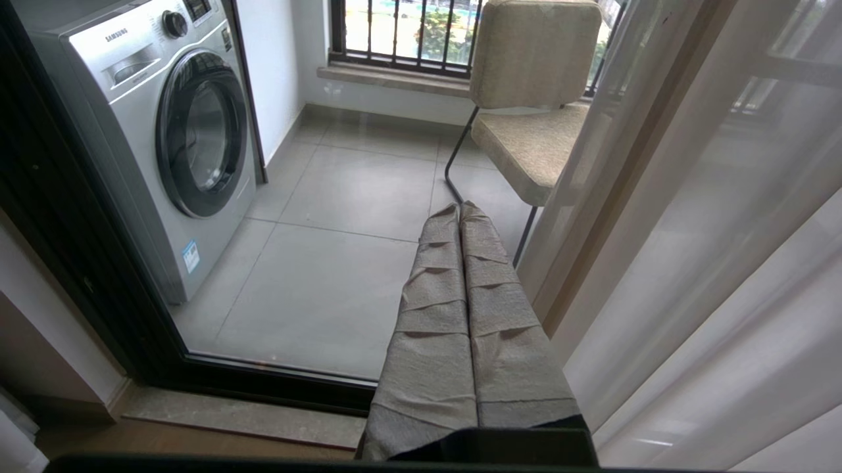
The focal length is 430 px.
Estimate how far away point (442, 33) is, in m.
1.943
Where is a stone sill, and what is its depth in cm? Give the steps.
Pixel: (230, 414)
Edges: (241, 433), (245, 401)
Span in pixels = √((245 − 241)² + (433 − 401)²) = 32 px
True span ≈ 7.6 cm
Distance from the camera = focal length × true span / span in pixels = 430 × 7.6 / 32 = 102.1 cm
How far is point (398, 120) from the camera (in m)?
2.093
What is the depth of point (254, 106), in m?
1.496
